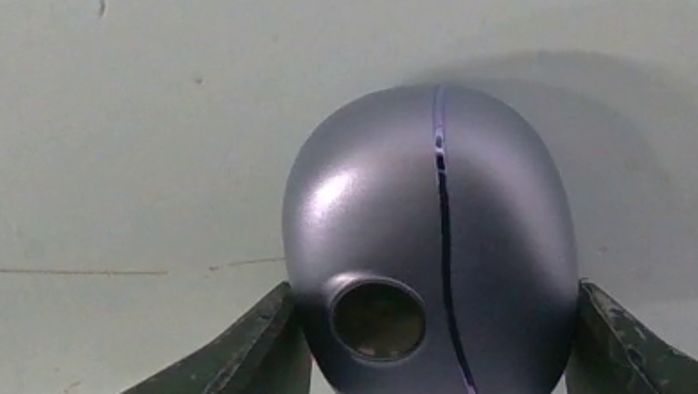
- the closed grey-purple charging case at (429, 262) z distance from camera: 11.9cm
- the spot at (478, 248) or the spot at (162, 287) farther away: the spot at (162, 287)
- the spot at (435, 296)-the spot at (203, 240) closer to camera: the spot at (435, 296)
- farther-by the spot at (22, 287) vs the spot at (582, 145): 2.2cm
- distance the spot at (22, 287) to the spot at (203, 240): 3.8cm
- the spot at (264, 101) depth from viewpoint: 13.7cm
